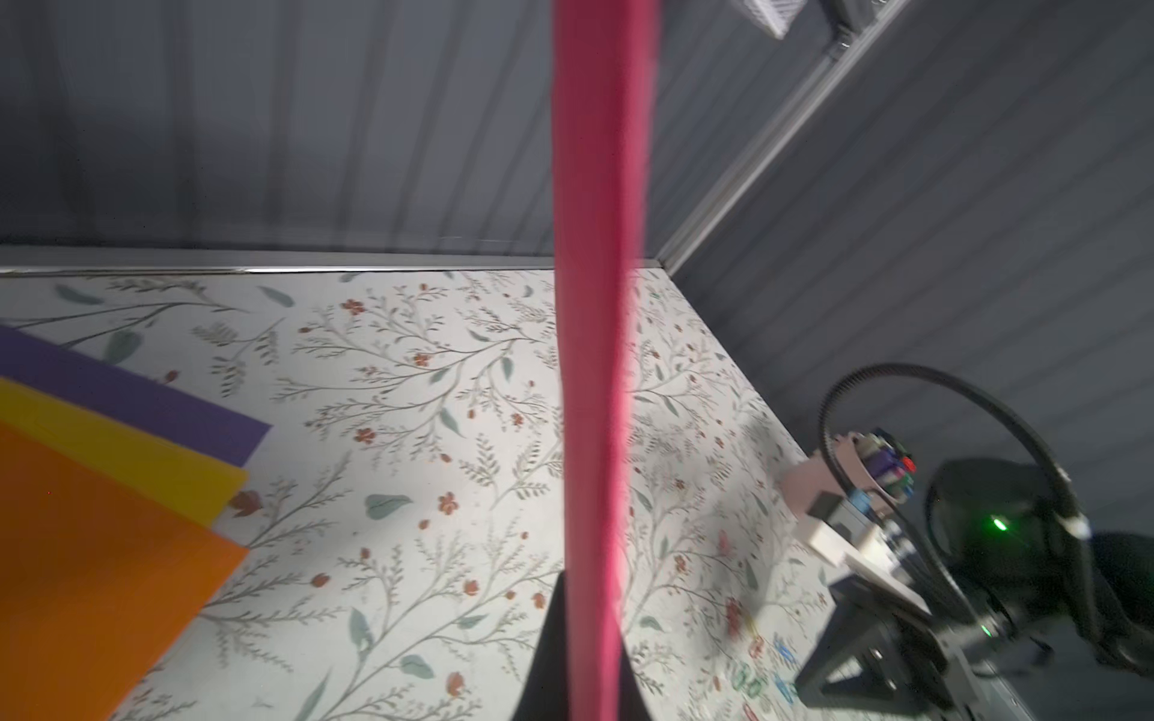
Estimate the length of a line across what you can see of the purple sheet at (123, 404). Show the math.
Real size: about 2.8 cm
Edges: (118, 420), (135, 375)
Apparent size = sqrt((135 - 118)^2 + (420 - 375)^2) = 48 px
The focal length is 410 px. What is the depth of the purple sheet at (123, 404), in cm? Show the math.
Distance = focal length * real size / apparent size = 410 * 2.8 / 48 = 23.9 cm
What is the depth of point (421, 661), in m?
0.256
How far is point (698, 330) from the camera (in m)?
0.752
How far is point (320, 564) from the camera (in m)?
0.256
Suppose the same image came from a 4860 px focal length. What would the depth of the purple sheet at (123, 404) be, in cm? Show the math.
Distance = focal length * real size / apparent size = 4860 * 2.8 / 48 = 283.5 cm
